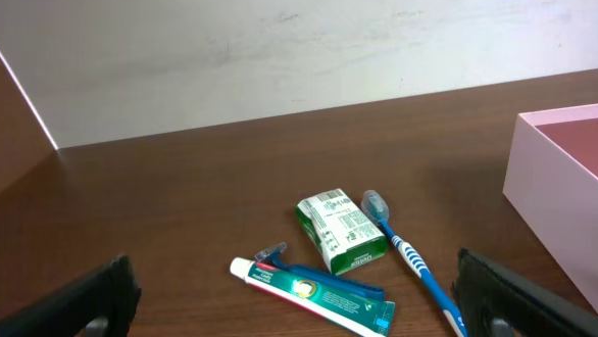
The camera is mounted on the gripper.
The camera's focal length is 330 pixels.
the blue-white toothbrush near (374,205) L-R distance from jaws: right: 77 mm
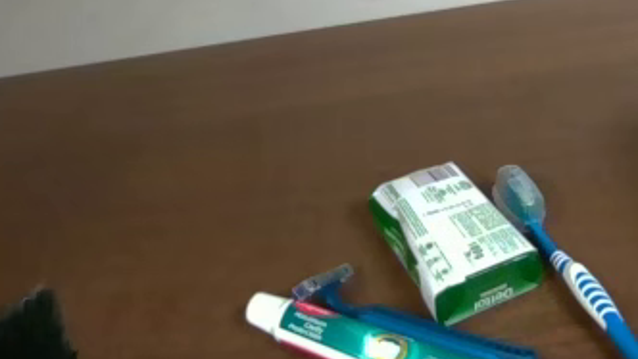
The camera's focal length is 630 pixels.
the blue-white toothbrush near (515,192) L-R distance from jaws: right: 78 mm
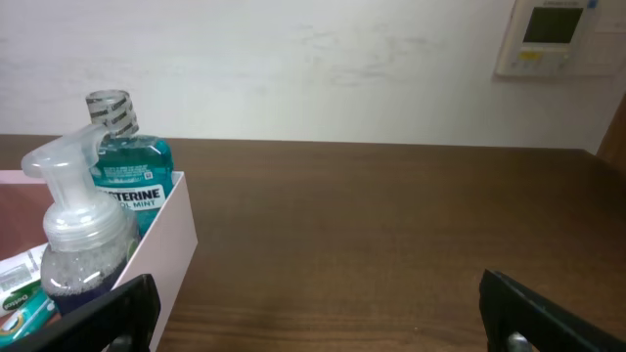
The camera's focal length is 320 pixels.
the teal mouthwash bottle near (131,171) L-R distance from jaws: left: 159 mm
